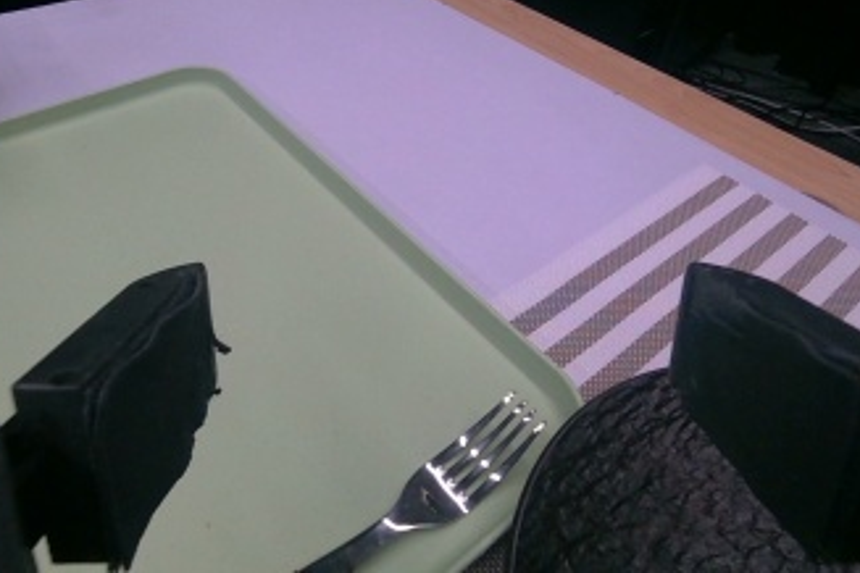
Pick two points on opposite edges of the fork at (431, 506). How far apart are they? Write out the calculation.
Actual size ≈ 2.0 cm
Edges: (408, 481), (445, 522)
Size in pixels = sqrt((445 - 408)^2 + (522 - 481)^2) = 55 px
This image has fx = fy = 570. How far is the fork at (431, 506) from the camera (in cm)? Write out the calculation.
Depth = focal length * actual size / size in pixels = 570 * 2.0 / 55 = 20.7 cm
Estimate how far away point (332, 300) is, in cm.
28.7
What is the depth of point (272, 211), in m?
0.331
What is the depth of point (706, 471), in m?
0.219
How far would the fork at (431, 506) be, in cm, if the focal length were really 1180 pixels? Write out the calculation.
Depth = focal length * actual size / size in pixels = 1180 * 2.0 / 55 = 42.9 cm
